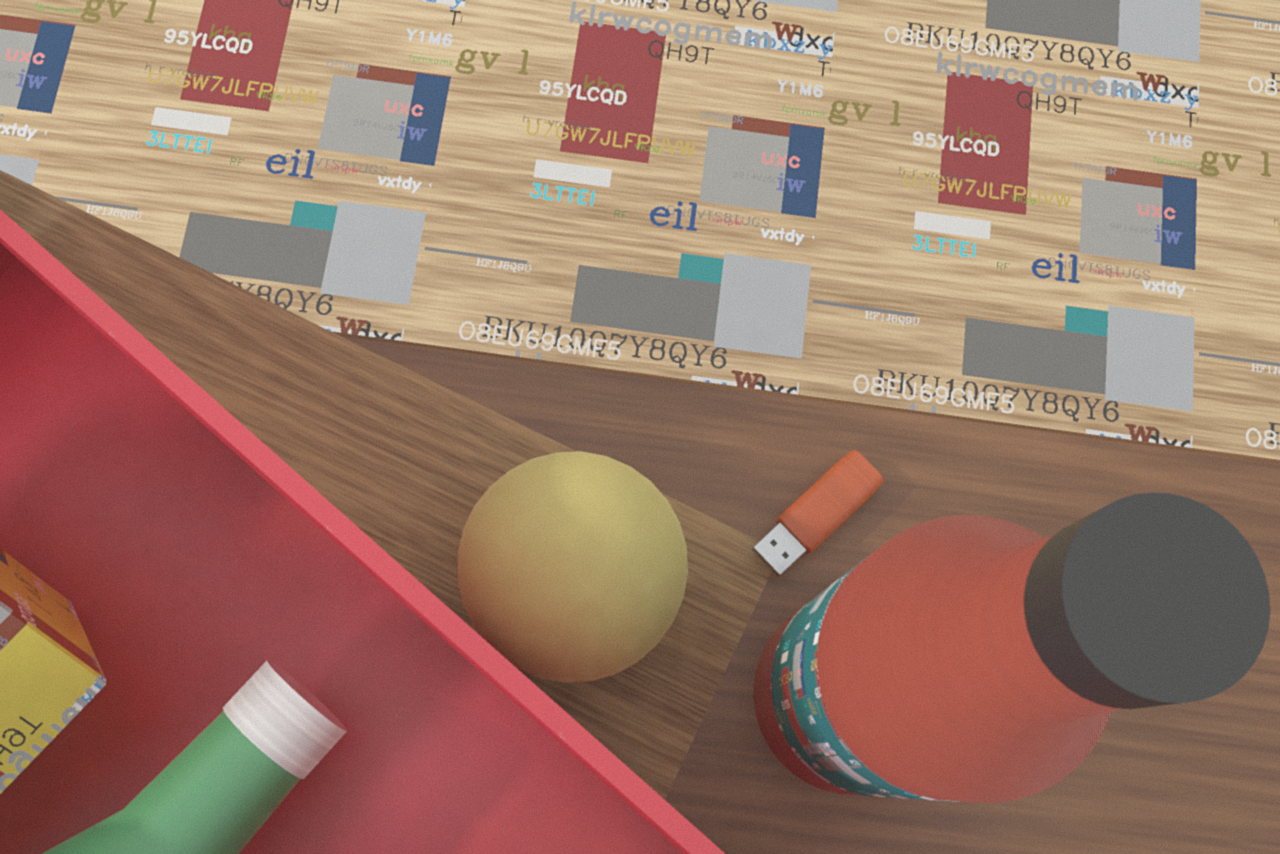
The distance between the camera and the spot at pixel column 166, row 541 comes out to 16.2 in.
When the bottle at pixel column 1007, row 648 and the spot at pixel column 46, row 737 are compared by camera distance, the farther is the spot at pixel column 46, row 737.
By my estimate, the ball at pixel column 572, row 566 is 13.8 in from the camera.
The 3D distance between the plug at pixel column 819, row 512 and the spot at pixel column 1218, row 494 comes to 5.3 in.
